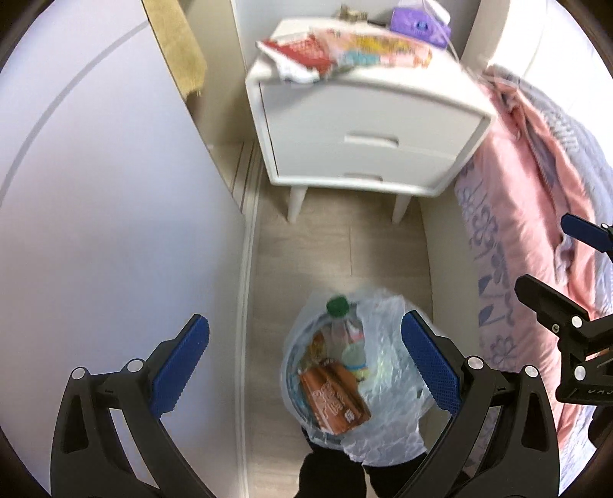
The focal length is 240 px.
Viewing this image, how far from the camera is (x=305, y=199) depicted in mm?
794

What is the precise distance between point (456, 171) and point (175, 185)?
50.7 centimetres

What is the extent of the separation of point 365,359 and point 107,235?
365mm

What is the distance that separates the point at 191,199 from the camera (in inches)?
13.47

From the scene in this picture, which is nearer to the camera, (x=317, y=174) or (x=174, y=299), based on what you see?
(x=174, y=299)

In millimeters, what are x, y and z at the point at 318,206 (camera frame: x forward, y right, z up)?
(785, 49, 142)

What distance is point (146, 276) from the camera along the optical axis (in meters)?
0.232

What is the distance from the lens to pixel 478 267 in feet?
1.250

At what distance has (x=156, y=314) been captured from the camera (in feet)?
0.813

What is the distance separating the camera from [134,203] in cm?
20.6

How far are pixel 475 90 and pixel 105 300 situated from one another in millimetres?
586

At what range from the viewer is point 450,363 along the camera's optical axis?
0.210ft

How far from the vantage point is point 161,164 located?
0.249 m

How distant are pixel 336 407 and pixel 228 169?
741mm

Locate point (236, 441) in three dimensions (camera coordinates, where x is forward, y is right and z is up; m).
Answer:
(0.462, -0.184, -0.528)

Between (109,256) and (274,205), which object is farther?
(274,205)

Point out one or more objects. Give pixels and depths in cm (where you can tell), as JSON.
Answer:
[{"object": "clear plastic bag", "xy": [387, 440]}, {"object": "wood-look floor", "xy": [337, 249], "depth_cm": 73.7}, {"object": "brown snack wrapper", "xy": [331, 396], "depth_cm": 34.3}, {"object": "purple pack", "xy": [417, 25]}]

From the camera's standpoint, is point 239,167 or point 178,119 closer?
point 178,119
